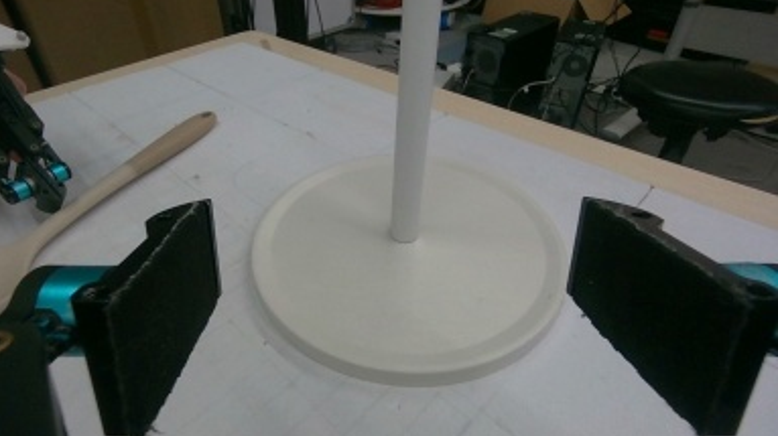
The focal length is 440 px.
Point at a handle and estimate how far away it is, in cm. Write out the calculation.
Position in the image: (200, 124)
Endpoints: (29, 241), (215, 113)
Apparent span = sqrt((215 - 29)^2 + (241 - 113)^2) = 226 px
Actual span: about 20.8 cm
Distance from the camera = focal length * actual span / apparent span = 440 * 20.8 / 226 = 40.5 cm
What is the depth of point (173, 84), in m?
0.572
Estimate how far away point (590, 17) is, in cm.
215.5
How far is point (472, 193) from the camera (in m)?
0.332
